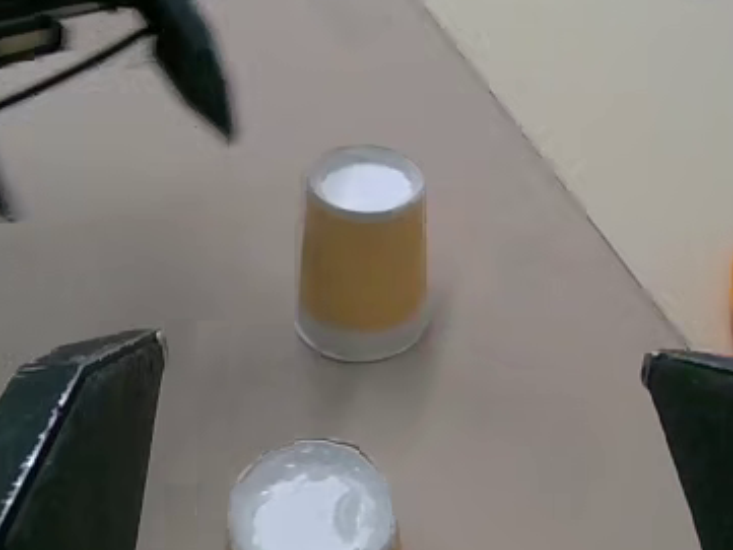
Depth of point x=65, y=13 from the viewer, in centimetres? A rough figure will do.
26 centimetres
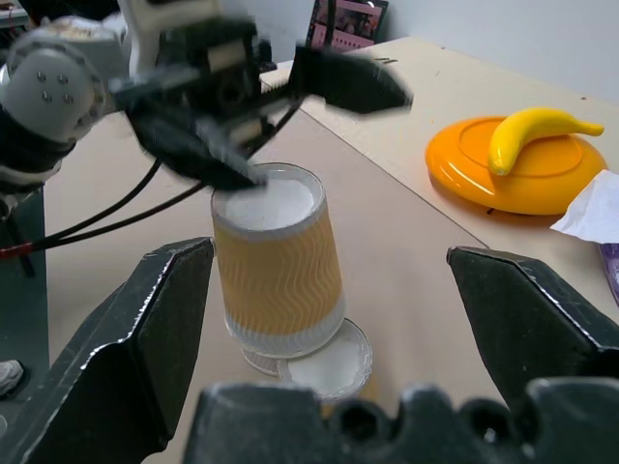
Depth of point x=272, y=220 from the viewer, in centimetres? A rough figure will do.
17 centimetres
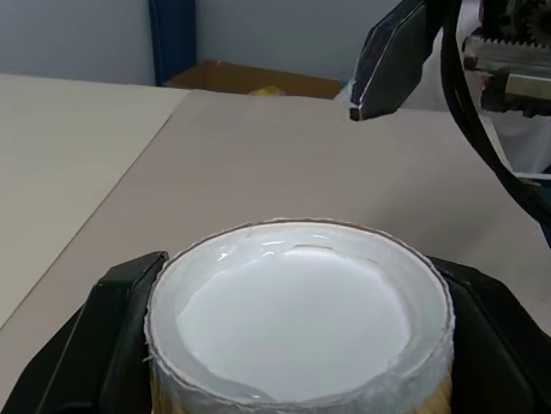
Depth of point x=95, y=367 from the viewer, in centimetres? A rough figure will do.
6 centimetres
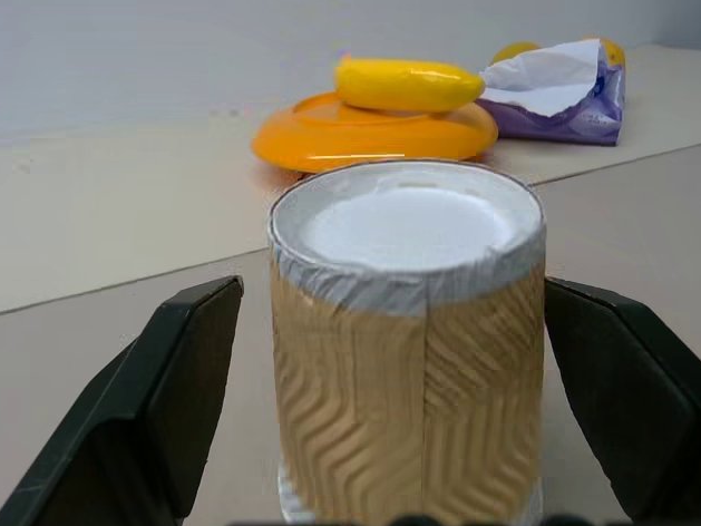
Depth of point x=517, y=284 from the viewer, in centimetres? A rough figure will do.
7 centimetres
